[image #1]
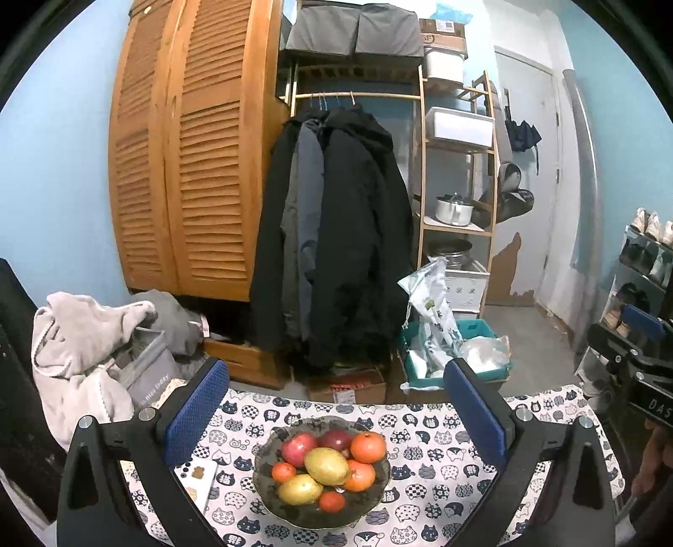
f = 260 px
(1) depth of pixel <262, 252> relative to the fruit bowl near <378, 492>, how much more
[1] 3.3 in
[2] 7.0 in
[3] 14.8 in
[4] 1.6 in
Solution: [3] 14.8 in
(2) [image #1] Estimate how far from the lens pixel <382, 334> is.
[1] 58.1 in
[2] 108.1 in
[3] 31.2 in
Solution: [3] 31.2 in
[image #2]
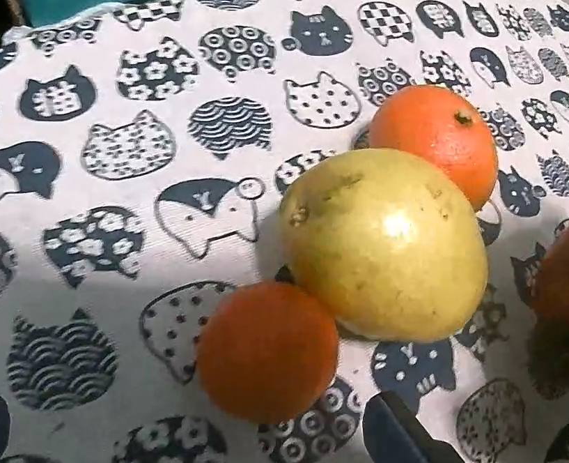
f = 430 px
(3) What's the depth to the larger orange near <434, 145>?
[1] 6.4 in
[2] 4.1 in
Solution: [1] 6.4 in
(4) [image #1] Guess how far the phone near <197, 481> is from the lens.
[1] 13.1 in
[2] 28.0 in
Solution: [1] 13.1 in
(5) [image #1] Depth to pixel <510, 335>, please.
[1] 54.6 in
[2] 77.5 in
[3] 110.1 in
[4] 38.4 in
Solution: [1] 54.6 in
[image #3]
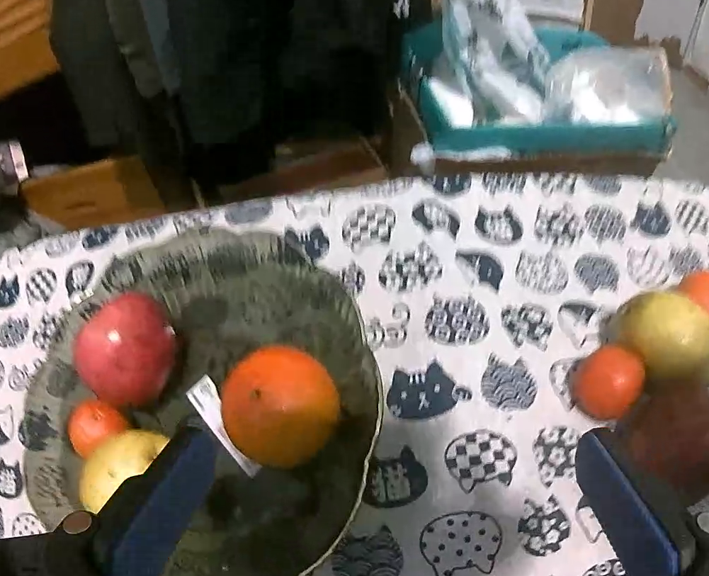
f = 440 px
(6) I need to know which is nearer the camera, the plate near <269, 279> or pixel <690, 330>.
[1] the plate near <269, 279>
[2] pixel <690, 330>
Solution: [2] pixel <690, 330>
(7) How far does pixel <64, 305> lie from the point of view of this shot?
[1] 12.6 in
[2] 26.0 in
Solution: [1] 12.6 in
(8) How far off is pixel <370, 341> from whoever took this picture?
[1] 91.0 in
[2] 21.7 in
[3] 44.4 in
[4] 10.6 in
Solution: [4] 10.6 in
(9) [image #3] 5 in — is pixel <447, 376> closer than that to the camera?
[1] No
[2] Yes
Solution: [1] No
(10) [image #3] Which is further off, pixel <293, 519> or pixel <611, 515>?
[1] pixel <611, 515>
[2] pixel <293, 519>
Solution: [2] pixel <293, 519>
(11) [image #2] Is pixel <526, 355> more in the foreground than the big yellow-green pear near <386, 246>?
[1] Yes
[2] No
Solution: [2] No
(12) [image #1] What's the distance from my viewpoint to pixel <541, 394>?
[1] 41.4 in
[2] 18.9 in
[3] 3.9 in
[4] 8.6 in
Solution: [2] 18.9 in
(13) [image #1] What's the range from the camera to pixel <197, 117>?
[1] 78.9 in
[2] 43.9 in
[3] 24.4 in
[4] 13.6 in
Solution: [3] 24.4 in
